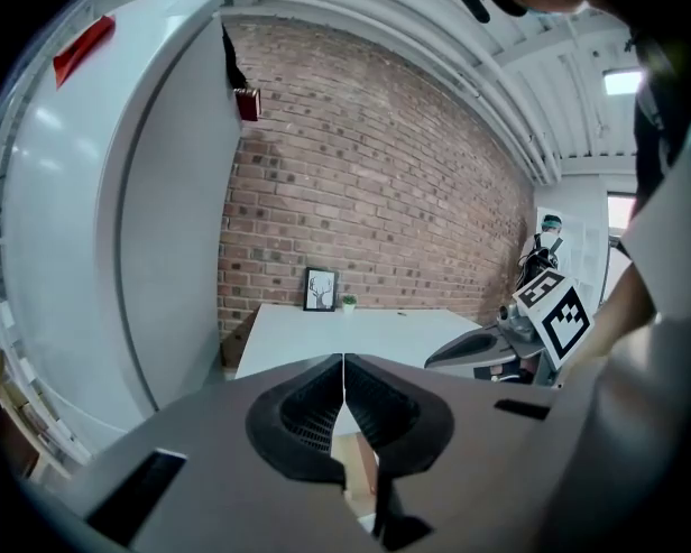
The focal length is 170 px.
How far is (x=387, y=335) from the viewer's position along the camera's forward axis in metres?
0.672

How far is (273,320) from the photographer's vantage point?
0.622 m

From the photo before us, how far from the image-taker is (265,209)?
2.169 feet

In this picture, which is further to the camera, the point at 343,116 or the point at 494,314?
the point at 494,314

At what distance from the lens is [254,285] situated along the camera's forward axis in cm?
71.4

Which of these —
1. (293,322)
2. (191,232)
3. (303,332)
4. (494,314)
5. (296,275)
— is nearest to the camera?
(191,232)

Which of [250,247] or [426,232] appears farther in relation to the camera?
[426,232]

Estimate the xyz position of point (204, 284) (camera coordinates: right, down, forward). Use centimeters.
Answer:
(-47.5, 2.8, 47.6)

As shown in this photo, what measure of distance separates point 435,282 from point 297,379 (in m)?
1.212

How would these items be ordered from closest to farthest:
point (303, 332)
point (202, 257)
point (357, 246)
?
point (202, 257)
point (303, 332)
point (357, 246)

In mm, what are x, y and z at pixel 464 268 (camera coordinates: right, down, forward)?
(947, -61, 1193)

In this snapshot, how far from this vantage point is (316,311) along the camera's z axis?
30.81 inches

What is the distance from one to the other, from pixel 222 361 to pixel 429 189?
1.498 m

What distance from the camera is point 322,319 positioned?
72.0cm

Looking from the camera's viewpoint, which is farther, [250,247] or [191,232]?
[250,247]

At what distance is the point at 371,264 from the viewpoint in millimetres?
893

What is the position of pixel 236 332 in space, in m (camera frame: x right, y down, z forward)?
(-0.534, 0.277, 0.725)

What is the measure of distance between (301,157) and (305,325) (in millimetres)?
730

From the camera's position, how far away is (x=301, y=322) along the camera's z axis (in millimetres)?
657

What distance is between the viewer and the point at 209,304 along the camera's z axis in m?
0.524

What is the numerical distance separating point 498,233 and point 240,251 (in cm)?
208.3

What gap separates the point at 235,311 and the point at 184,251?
1.491 feet

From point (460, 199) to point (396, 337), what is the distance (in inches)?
42.52
